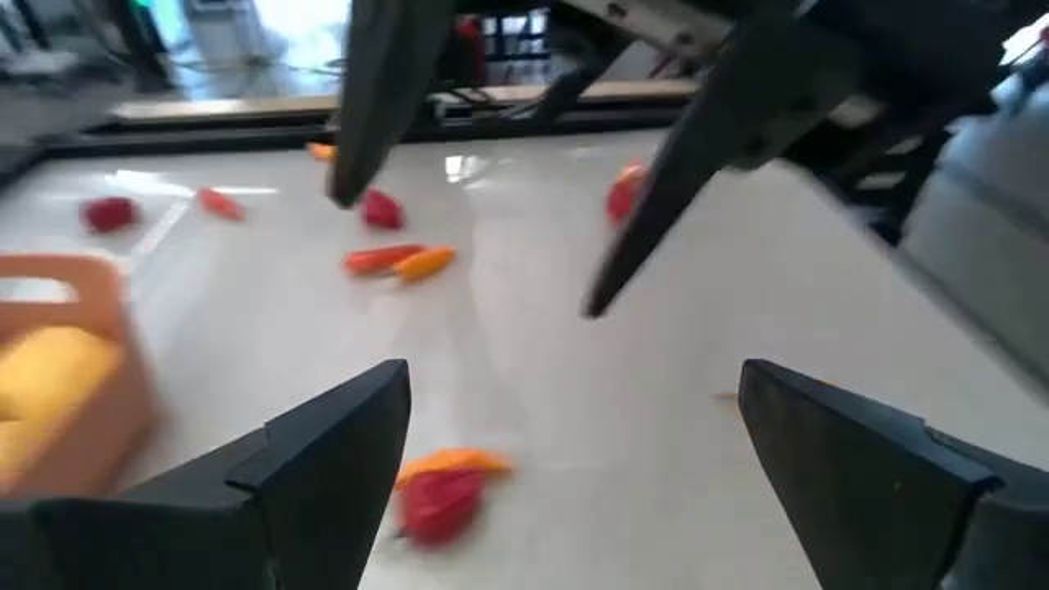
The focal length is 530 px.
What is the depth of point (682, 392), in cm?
28.2
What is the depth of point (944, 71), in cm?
11.7
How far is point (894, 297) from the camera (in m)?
0.34
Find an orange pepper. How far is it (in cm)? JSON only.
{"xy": [449, 459], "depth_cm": 23.9}
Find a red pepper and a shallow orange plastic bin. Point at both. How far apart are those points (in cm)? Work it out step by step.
Red pepper: pixel (438, 492), depth ~ 21.9 cm
Shallow orange plastic bin: pixel (71, 466), depth ~ 21.7 cm
Gap across the image ~ 15.2 cm
Depth gap = 21.9 - 21.7 = 0.2 cm
Straight-line distance = sqrt(gap across the image**2 + depth gap**2) = sqrt(15.2**2 + 0.2**2) = 15.2 cm
